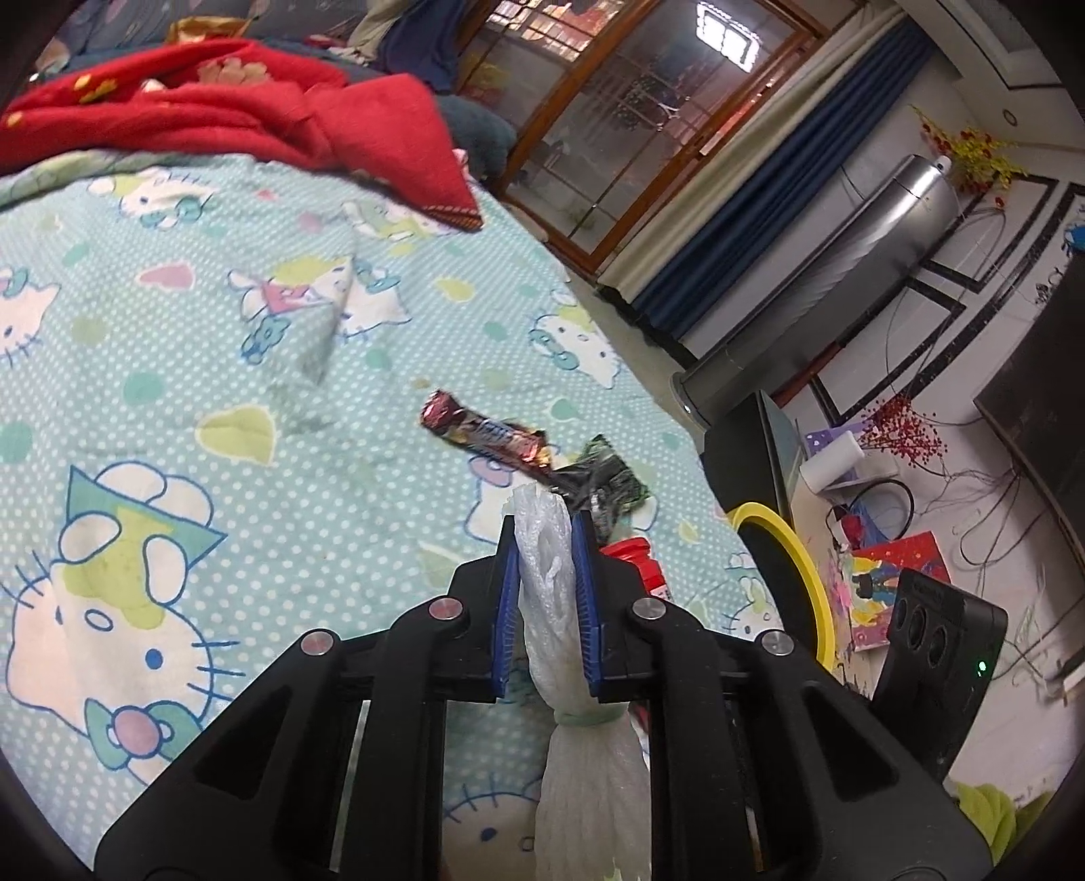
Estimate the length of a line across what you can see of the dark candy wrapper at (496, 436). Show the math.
True size ≈ 7.4 cm
Edge pixels: (424, 406), (550, 459)
Size in pixels = √((550 - 424)² + (459 - 406)²) = 137 px
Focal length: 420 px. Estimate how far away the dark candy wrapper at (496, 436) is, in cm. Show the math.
Distance = focal length × true size / size in pixels = 420 × 7.4 / 137 = 22.7 cm
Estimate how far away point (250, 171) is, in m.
0.227
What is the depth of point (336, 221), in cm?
25.7
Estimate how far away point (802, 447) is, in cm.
121.9
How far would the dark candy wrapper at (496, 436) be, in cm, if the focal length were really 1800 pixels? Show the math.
Distance = focal length × true size / size in pixels = 1800 × 7.4 / 137 = 97.2 cm
